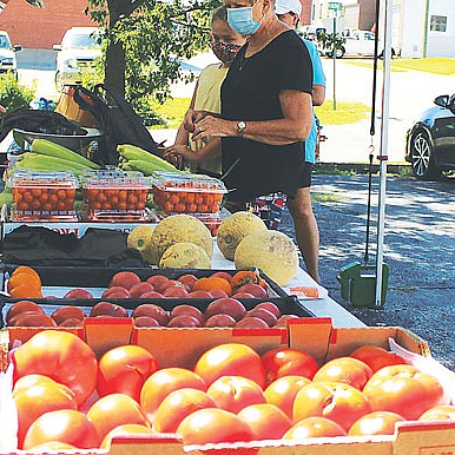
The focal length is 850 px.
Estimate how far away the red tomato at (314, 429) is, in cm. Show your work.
Opposite edges: (283, 436), (345, 432)
Real size ≈ 10.5 cm
Apparent size = √((345 − 283)² + (436 − 432)²) = 62 px
Depth = focal length × real size ÷ apparent size = 850 × 10.5 ÷ 62 = 144.0 cm
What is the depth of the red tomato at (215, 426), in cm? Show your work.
Opposite edges: (176, 431), (249, 426)
Real size ≈ 11.9 cm
Apparent size = √((249 − 176)² + (431 − 426)²) = 73 px
Depth = focal length × real size ÷ apparent size = 850 × 11.9 ÷ 73 = 138.6 cm
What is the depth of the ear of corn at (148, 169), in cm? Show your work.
Opposite edges: (121, 162), (169, 171)
Real size ≈ 24.1 cm
Apparent size = √((169 − 121)² + (171 − 162)²) = 49 px
Depth = focal length × real size ÷ apparent size = 850 × 24.1 ÷ 49 = 418.1 cm
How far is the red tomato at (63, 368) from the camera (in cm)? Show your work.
Opposite edges: (14, 351), (96, 383)
Real size ≈ 17.4 cm
Apparent size = √((96 − 14)² + (383 − 351)²) = 88 px
Depth = focal length × real size ÷ apparent size = 850 × 17.4 ÷ 88 = 168.1 cm
